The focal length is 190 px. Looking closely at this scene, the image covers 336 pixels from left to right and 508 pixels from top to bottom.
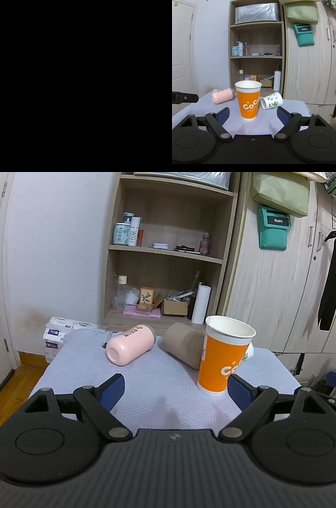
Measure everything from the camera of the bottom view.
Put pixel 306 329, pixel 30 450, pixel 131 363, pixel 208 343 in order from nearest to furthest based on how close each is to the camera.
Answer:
pixel 30 450 → pixel 208 343 → pixel 131 363 → pixel 306 329

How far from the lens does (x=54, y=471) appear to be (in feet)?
0.127

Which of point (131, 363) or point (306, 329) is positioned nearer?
point (131, 363)

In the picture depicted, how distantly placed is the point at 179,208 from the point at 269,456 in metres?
1.059

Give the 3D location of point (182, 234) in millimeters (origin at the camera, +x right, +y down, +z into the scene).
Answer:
(73, -548, 897)

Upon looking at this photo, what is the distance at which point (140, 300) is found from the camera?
3.114 ft

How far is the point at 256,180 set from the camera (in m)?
0.449

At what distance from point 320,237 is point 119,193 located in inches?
36.25

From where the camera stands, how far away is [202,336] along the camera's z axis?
402 millimetres

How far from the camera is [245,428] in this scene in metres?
0.061

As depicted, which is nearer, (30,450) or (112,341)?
(30,450)

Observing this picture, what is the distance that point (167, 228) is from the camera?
0.878 meters

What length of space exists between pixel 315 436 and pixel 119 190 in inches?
33.97

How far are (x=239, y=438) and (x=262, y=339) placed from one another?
86.7cm

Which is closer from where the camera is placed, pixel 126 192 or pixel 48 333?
pixel 126 192

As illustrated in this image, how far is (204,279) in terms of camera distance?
0.939 meters

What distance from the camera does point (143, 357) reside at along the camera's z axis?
0.431 meters

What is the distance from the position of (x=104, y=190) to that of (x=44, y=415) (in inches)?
46.65

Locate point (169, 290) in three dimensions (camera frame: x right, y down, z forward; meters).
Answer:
(0.006, -0.271, 1.032)

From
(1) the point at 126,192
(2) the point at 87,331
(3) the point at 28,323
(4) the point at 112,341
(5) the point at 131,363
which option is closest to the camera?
(4) the point at 112,341

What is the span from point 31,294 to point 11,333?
0.403 meters

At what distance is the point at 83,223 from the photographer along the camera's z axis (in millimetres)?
886

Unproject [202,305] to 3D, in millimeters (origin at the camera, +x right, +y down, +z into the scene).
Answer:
(155, -157, 856)
